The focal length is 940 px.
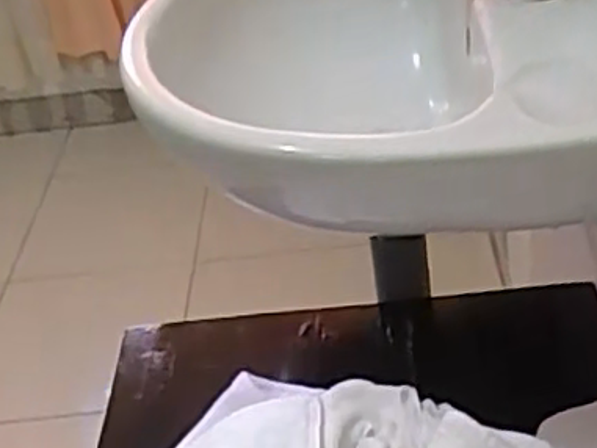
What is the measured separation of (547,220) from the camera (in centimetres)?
69.7

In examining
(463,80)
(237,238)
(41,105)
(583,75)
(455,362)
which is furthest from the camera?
(41,105)

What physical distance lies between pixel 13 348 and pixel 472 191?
1.455 metres

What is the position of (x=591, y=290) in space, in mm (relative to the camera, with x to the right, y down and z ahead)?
(305, 70, 961)

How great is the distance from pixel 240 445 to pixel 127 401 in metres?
0.292

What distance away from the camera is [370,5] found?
888 mm

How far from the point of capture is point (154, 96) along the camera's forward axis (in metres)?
0.748

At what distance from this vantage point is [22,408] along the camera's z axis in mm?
1711

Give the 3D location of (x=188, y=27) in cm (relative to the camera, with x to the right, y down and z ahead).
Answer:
(-10.5, -18.8, 90.7)

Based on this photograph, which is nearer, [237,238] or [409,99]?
[409,99]

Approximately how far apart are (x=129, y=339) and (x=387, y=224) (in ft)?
1.243

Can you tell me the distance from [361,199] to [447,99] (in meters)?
0.279

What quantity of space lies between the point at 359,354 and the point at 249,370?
0.367ft

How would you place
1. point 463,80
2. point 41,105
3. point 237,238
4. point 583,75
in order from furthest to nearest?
1. point 41,105
2. point 237,238
3. point 463,80
4. point 583,75

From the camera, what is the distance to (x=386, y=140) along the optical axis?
63.4cm

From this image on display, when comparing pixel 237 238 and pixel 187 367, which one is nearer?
pixel 187 367

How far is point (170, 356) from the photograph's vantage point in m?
0.956

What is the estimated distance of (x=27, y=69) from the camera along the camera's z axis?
2.305m

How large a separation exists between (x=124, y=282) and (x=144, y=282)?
0.137ft

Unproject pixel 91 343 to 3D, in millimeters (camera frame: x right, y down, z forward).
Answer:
(-387, 225, 1817)

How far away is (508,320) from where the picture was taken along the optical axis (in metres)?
1.006

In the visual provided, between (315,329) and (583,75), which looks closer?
(583,75)

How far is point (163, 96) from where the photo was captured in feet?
2.442
